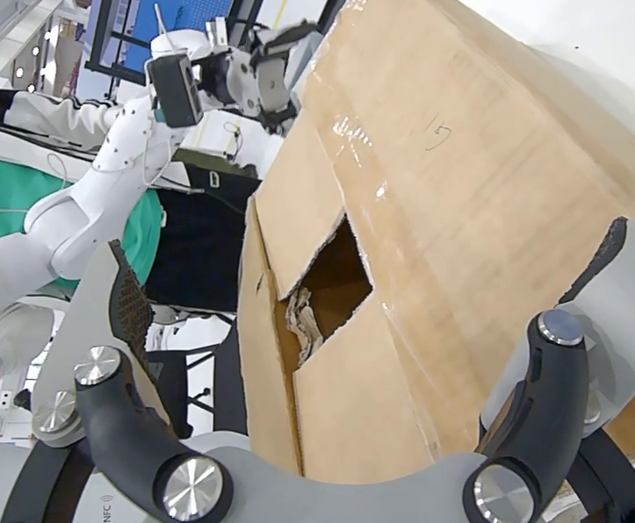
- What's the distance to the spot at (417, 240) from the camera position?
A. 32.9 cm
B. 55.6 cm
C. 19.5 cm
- C.
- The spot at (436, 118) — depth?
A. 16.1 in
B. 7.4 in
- B.
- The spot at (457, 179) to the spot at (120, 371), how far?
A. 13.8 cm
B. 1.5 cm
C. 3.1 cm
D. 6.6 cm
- A.
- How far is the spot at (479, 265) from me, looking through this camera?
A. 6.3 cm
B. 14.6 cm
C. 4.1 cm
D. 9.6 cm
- B.
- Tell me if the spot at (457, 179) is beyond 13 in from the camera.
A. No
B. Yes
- A.
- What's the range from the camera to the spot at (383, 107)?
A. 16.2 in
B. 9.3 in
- B.
